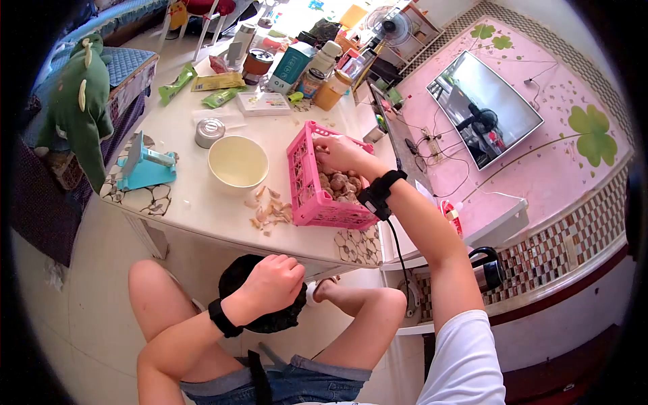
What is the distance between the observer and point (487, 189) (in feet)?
3.80

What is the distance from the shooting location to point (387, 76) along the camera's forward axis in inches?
88.64

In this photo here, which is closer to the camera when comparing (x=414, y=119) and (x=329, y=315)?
(x=329, y=315)

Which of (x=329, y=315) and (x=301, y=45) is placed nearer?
(x=301, y=45)

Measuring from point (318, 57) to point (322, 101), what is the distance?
197 millimetres

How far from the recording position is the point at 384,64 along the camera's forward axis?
2.20m

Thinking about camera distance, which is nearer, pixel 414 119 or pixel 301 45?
pixel 301 45

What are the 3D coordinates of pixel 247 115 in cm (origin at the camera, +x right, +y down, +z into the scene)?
(-20.9, -24.8, 48.3)

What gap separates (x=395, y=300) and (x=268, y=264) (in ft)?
1.22

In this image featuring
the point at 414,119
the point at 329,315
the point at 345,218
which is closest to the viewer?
the point at 345,218

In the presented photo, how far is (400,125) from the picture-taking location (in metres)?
1.80

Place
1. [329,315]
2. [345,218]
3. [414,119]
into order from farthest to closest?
[414,119] → [329,315] → [345,218]

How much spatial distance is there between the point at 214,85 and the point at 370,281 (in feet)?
4.06

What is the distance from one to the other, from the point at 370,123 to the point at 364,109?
221mm

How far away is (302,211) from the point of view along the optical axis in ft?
1.37

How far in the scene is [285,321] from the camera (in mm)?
508

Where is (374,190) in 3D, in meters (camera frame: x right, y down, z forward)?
(0.078, -0.029, 0.332)

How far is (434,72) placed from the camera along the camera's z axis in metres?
1.86

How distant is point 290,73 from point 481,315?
2.425ft

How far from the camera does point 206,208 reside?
1.121ft

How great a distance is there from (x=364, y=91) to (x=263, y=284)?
2314 millimetres

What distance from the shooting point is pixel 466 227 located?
1305 millimetres

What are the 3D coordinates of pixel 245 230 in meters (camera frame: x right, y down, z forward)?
(-0.153, 0.041, 0.370)
